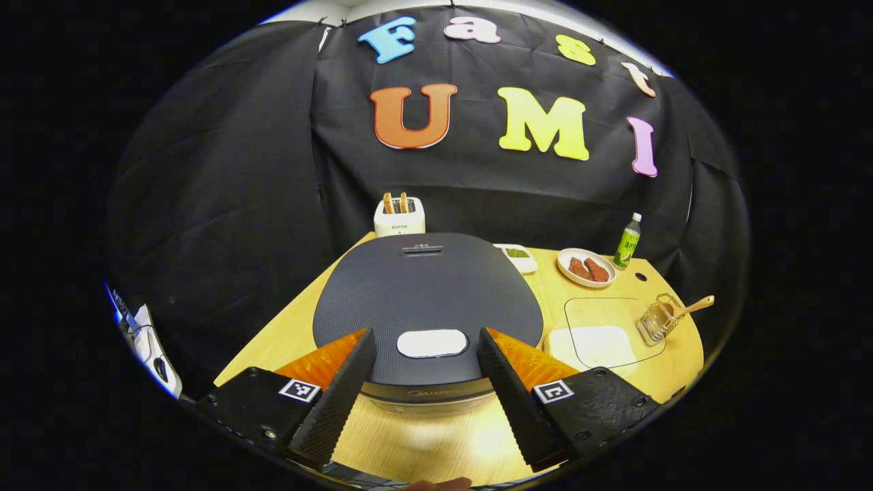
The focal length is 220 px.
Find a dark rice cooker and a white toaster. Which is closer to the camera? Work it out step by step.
Dark rice cooker: at (423, 292), depth ≈ 18.2 cm
White toaster: at (399, 217), depth ≈ 48.5 cm
Depths: 18.2 < 48.5
Closer to the camera: dark rice cooker
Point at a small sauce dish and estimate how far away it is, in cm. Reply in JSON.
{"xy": [516, 254], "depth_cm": 61.7}
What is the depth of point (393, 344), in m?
0.135
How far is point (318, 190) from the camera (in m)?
0.743
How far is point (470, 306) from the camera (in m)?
0.167
